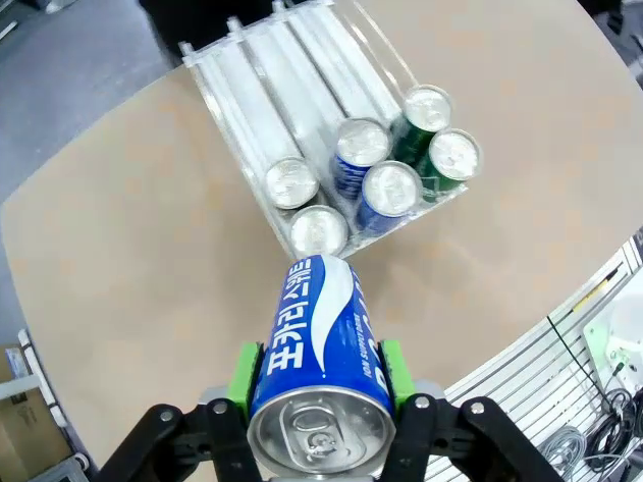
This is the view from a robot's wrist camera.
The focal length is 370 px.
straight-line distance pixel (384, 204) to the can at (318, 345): 21.9cm
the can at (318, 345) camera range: 11.9cm
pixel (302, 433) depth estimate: 10.1cm
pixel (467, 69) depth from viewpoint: 48.7cm
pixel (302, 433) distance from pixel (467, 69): 54.9cm
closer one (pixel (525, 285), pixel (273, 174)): pixel (273, 174)
